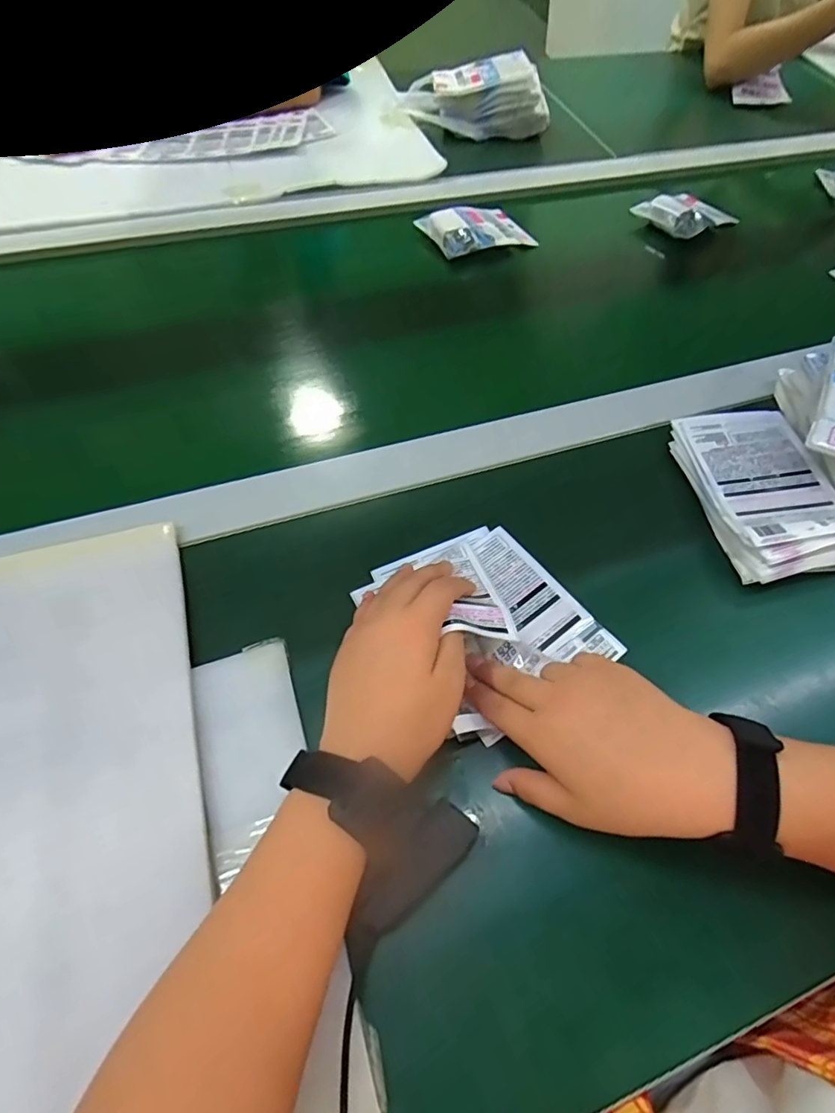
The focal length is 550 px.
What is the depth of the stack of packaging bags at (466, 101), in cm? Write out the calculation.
Edge pixels: (404, 110), (539, 75)
Physical size ≈ 21.0 cm
Apparent size = √((539 - 404)² + (110 - 75)²) = 139 px
Distance from the camera = focal length · physical size / apparent size = 550 · 21.0 / 139 = 83.1 cm
